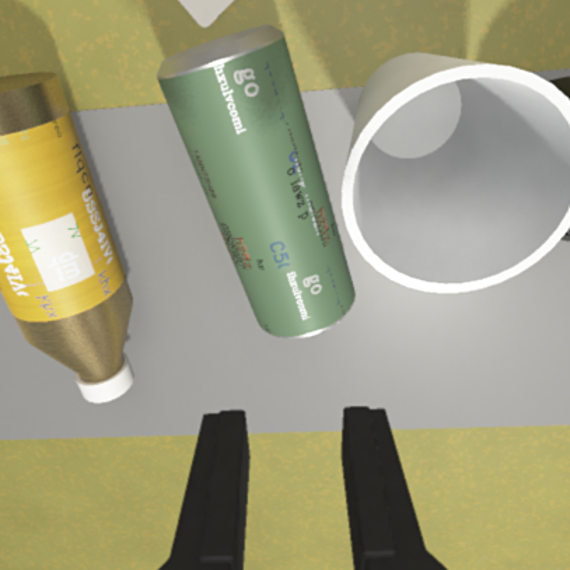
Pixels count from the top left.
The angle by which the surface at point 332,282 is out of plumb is 42 deg.
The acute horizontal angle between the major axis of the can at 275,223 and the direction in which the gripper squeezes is 75 deg.
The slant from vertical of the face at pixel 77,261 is 40 deg.
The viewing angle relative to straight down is 34 deg.
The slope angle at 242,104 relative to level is 17 deg.
